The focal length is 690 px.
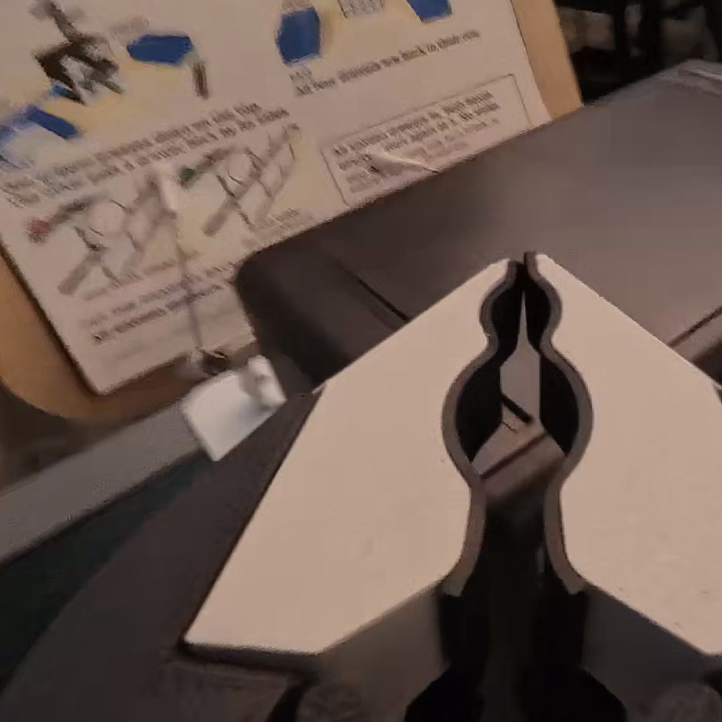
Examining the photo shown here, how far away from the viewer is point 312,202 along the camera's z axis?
0.367m

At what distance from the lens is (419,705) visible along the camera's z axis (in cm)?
31.6

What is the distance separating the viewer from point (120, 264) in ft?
1.134

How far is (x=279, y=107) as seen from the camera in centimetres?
35.4

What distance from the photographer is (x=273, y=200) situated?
14.24 inches

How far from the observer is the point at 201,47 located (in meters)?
0.338

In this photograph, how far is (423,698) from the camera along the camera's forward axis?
313 mm
